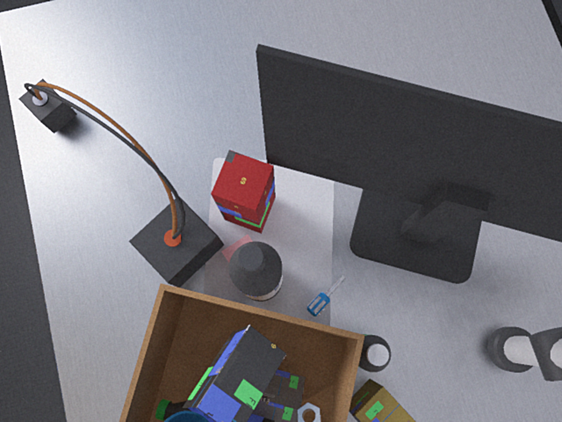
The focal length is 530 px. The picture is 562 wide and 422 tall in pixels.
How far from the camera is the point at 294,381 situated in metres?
0.838

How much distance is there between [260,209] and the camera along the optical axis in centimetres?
79.9

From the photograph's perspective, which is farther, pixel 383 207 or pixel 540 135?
pixel 383 207

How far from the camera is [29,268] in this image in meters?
1.748

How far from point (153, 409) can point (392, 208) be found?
0.534 metres

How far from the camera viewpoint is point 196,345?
899 mm

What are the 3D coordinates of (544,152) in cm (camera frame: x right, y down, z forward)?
(26.4, -5.8, 52.2)

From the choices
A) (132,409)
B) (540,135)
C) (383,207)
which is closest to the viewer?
(540,135)

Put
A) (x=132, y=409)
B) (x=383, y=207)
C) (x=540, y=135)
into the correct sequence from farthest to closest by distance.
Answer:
(x=383, y=207)
(x=132, y=409)
(x=540, y=135)

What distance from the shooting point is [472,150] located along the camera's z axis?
56.5 cm

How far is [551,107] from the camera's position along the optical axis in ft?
3.260

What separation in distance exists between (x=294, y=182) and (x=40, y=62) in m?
0.542

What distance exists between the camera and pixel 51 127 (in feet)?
3.150

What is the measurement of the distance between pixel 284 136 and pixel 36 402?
142.1 cm

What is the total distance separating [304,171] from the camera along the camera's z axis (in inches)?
31.85

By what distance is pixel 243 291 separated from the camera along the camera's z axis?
733mm

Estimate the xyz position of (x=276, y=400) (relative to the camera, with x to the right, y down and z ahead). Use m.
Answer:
(-0.007, 0.286, 0.794)

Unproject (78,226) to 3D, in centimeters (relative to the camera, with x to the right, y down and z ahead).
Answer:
(-36.3, 2.8, 94.7)

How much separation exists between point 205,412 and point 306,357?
25.4cm

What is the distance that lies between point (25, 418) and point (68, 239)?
1010 mm

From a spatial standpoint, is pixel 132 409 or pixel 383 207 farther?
pixel 383 207

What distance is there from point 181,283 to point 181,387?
0.172m
